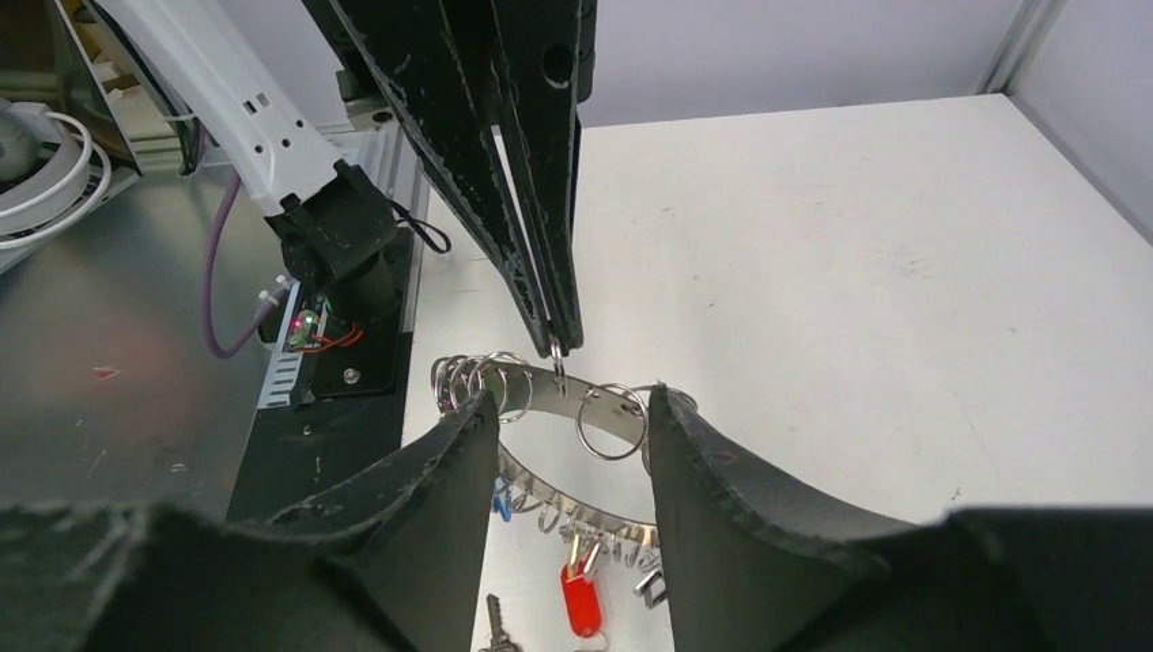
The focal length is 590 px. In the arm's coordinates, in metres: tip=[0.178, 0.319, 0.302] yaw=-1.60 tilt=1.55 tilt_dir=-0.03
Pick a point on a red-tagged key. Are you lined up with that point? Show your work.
Red-tagged key: at (582, 603)
Where the gripper would land if lowered straight down: (598, 637)
Error right in the picture ≈ -0.011 m
Error up in the picture ≈ 0.019 m
Picture right, in the arm's axes = (cos(yaw), sin(yaw)) = (cos(-1.60), sin(-1.60)) = (-0.029, -1.000)
Picture up, in the arm's axes = (-sin(yaw), cos(yaw)) = (1.000, -0.029)
Move = error right × picture right + error up × picture up = -0.011 × (-0.029, -1.000) + 0.019 × (1.000, -0.029) = (0.019, 0.010) m
Target = tip + move = (0.178, 0.319) + (0.019, 0.010) = (0.197, 0.329) m
Distance to move = √(0.019² + 0.010²) = 0.021 m
Lined up (within 0.02 m)? 0.021 ≥ 0.02, so no
